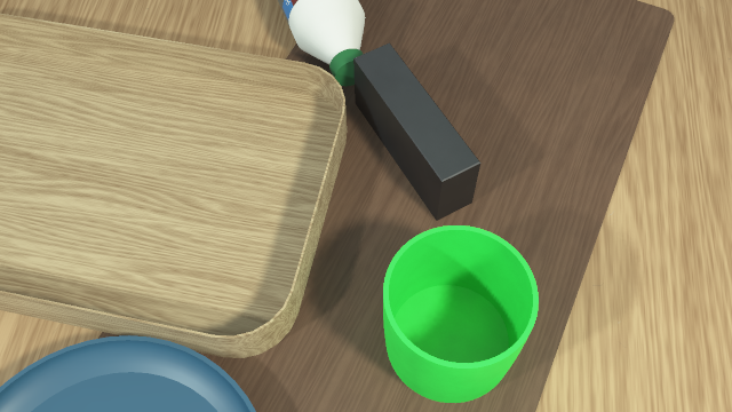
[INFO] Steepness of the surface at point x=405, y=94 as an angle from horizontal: 0 degrees
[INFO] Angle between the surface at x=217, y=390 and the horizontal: 36 degrees
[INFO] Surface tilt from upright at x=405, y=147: 0 degrees
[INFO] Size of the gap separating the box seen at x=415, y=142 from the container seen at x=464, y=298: 4.8 centimetres
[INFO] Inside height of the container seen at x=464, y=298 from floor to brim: 8.1 centimetres
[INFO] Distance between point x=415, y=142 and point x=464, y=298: 11.8 centimetres
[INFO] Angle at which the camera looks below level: 60 degrees
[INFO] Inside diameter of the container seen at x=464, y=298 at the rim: 8.8 centimetres
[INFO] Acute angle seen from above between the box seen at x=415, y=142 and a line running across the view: 61 degrees
